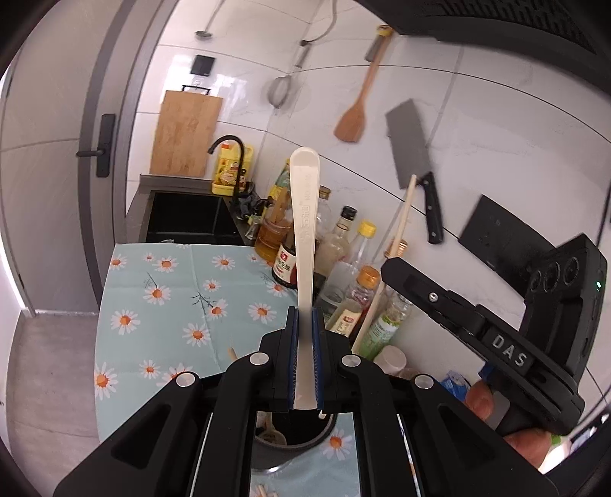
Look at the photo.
Query: From the camera's point of view, which is nearer: the spot at pixel x=426, y=354 or the spot at pixel x=295, y=196?
Result: The spot at pixel x=295, y=196.
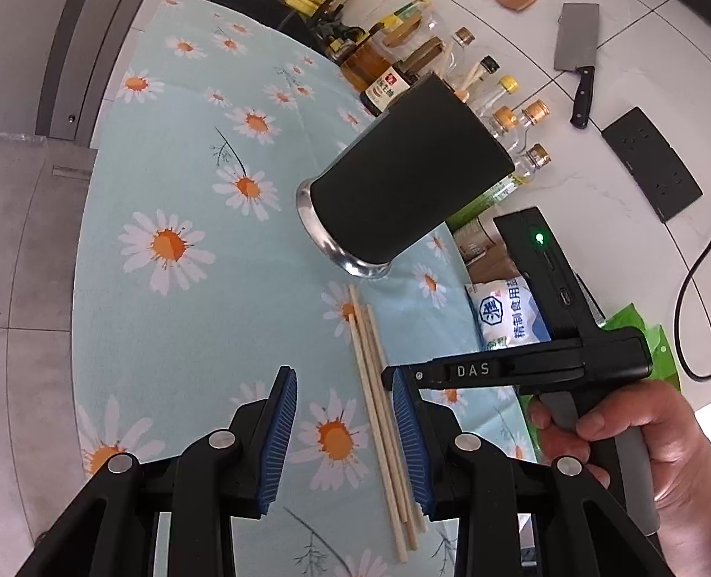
Query: From the camera's point of view, which is nearer: the spot at pixel x=143, y=389 or the spot at pixel x=224, y=255?
Result: The spot at pixel x=143, y=389.
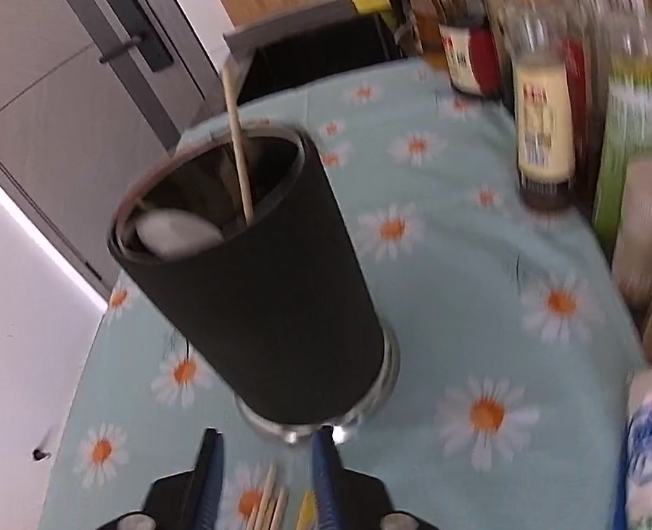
Query: From the camera's point of view, which is nearer: the spot at pixel x=229, y=14 or the spot at pixel x=372, y=190?
Result: The spot at pixel x=372, y=190.
